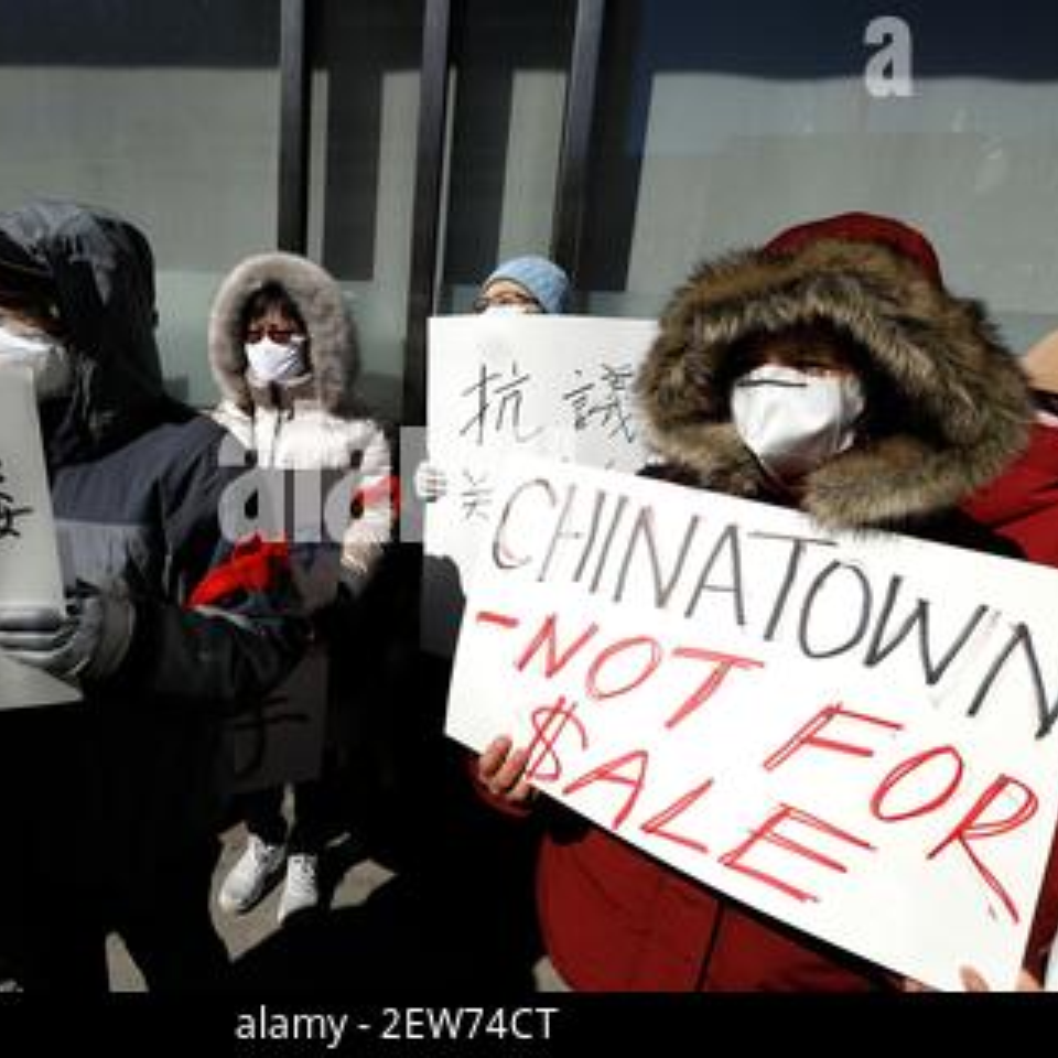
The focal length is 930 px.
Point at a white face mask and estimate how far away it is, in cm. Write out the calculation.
Pixel: (795, 418)
Edge pixels: (735, 424), (861, 411)
Span in the image = sqrt((861 - 735)^2 + (424 - 411)^2) = 127 px
Physical span: about 13.7 cm
Distance = focal length * physical span / span in the image = 930 * 13.7 / 127 = 100.3 cm
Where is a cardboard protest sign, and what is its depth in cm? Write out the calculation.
Pixel: (785, 705)
Edge pixels: (474, 573), (1056, 818)
Span in the image = sqrt((1056 - 474)^2 + (818 - 573)^2) = 631 px
Physical span: about 64.6 cm
Distance = focal length * physical span / span in the image = 930 * 64.6 / 631 = 95.2 cm
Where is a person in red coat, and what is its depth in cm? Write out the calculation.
Pixel: (831, 447)
Edge pixels: (633, 983), (891, 223)
Span in the image = sqrt((891 - 633)^2 + (983 - 223)^2) = 803 px
Physical span: about 87.0 cm
Distance = focal length * physical span / span in the image = 930 * 87.0 / 803 = 100.8 cm
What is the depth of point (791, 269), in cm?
98.6
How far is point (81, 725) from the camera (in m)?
1.235
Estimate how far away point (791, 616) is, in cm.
96.4
